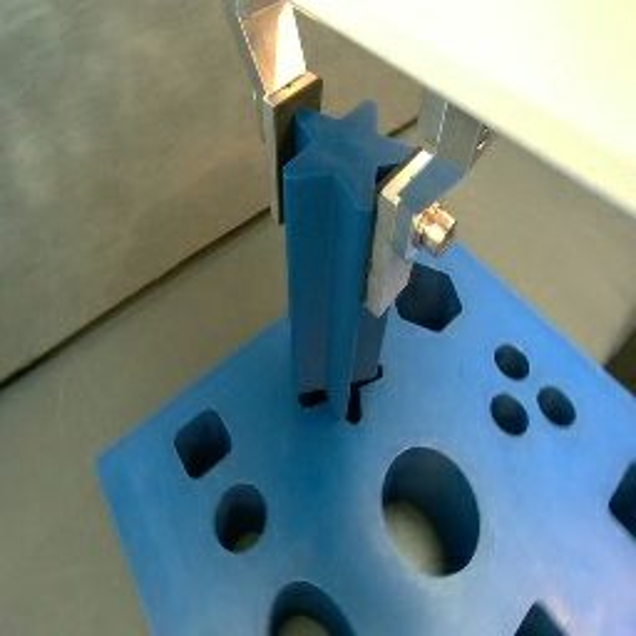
1. Depth estimate for the point at (473, 346), please.
21.9 cm.
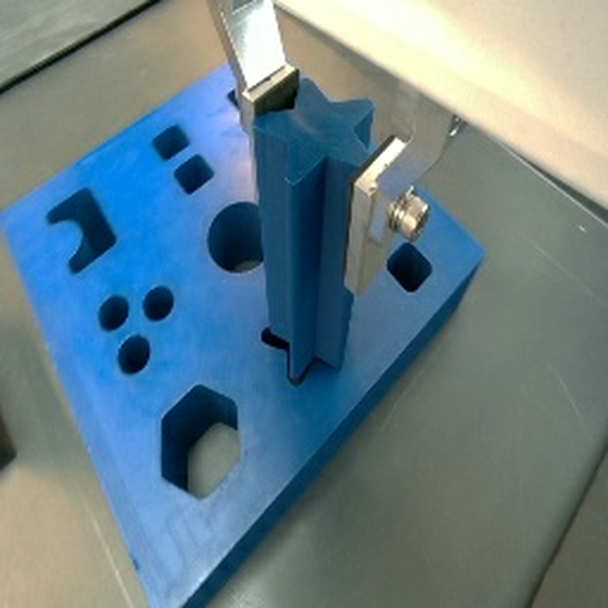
2. Depth estimate for the point at (383, 362), please.
20.5 cm.
